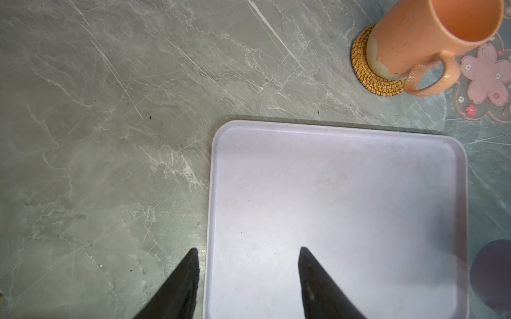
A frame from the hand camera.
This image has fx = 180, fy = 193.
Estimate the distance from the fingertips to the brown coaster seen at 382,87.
I'd put it at 0.31 m.
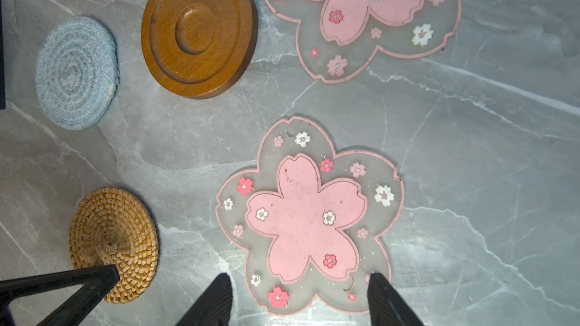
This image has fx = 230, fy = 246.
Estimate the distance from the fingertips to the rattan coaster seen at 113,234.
I'd put it at 0.23 m.
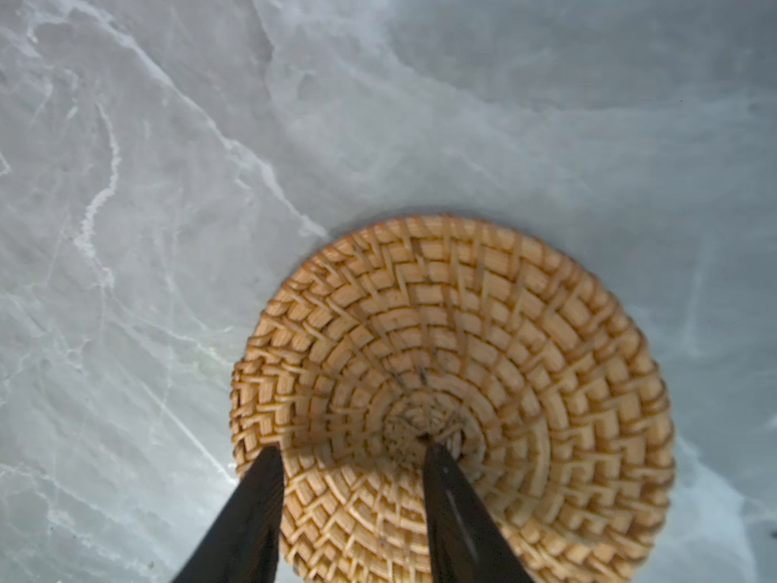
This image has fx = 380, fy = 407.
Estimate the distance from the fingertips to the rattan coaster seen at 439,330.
I'd put it at 0.04 m.
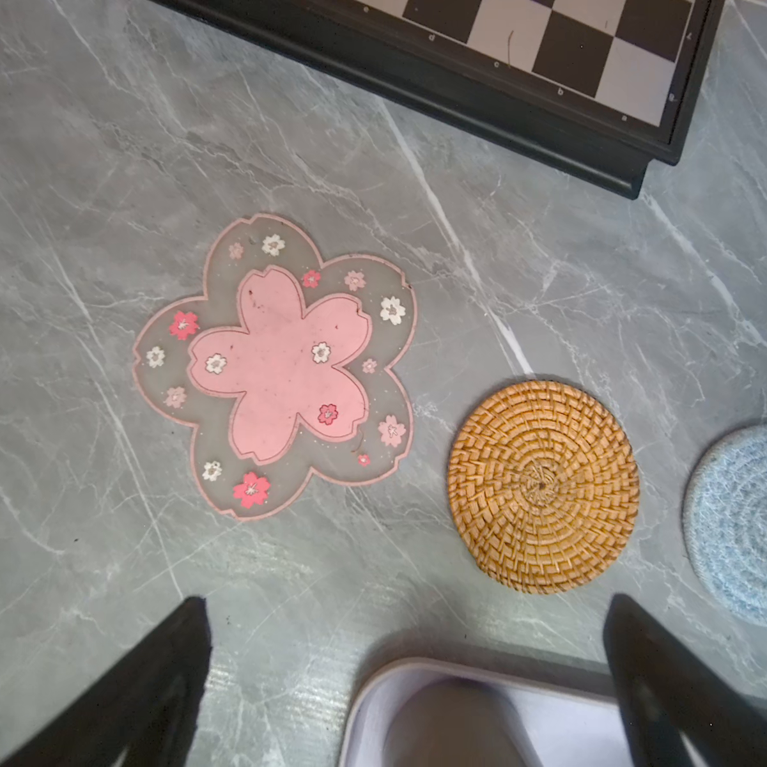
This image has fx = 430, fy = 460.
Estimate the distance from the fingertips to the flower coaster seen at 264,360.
I'd put it at 0.17 m.
